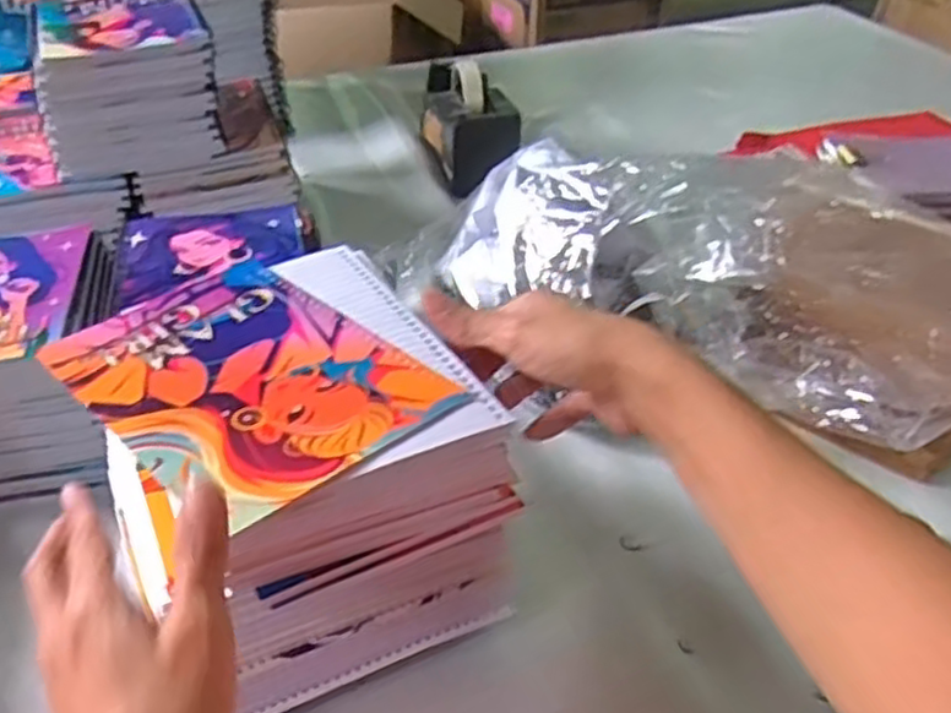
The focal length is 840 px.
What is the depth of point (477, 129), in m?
0.95
